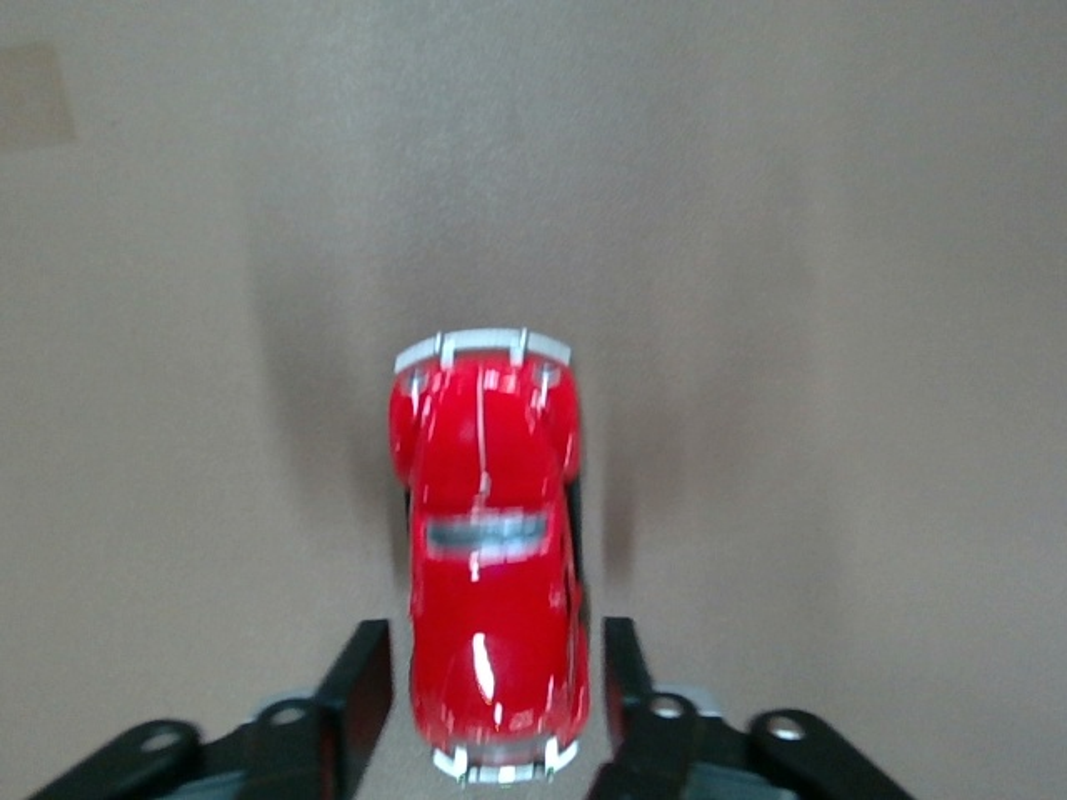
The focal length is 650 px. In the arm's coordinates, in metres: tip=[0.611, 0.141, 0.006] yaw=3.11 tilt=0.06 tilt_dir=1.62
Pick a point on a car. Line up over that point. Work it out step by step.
Car: at (484, 400)
Where the gripper would land: (498, 651)
Offset right in the image ~ 0.000 m
Offset up in the image ~ 0.067 m
Image right, in the arm's axes = (cos(yaw), sin(yaw)) = (cos(3.11), sin(3.11)) = (-1.000, 0.032)
Image up, in the arm's axes = (-sin(yaw), cos(yaw)) = (-0.032, -1.000)
Move = offset right * image right + offset up * image up = 0.000 * (-1.000, 0.032) + 0.067 * (-0.032, -1.000) = (-0.002, -0.067) m
Goal = tip + move = (0.611, 0.141) + (-0.002, -0.067) = (0.609, 0.074) m
Distance to move = sqrt((-0.002)**2 + (-0.067)**2) = 0.067 m
Lined up already (within 0.02 m)? 0.067 >= 0.02, so no
